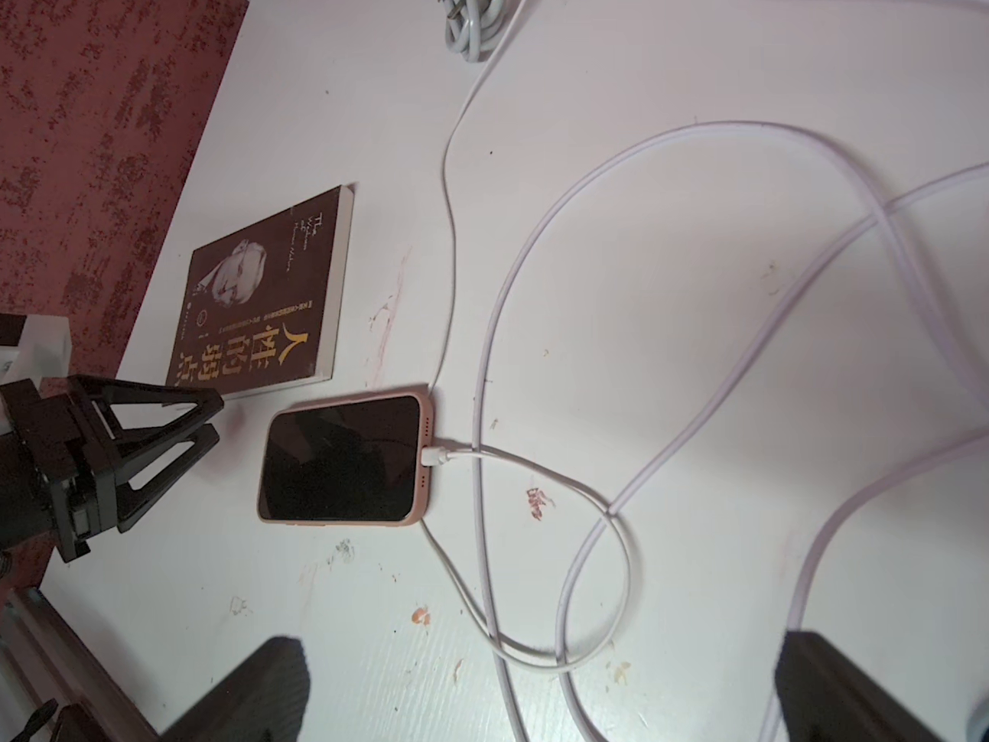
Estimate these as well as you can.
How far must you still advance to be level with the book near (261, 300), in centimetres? About 34.1 centimetres, forward only.
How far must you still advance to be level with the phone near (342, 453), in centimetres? About 21.5 centimetres, forward only.
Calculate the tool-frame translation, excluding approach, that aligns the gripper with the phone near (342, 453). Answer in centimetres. Shift 12.8 centimetres to the left and 10.4 centimetres down.
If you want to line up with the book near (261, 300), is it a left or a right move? Going by the photo, left.
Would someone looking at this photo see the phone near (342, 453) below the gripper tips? No.
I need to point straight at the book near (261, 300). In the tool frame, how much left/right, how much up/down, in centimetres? To line the gripper up with the book near (261, 300) in its own frame, it should move 22.9 centimetres to the left and 5.0 centimetres down.
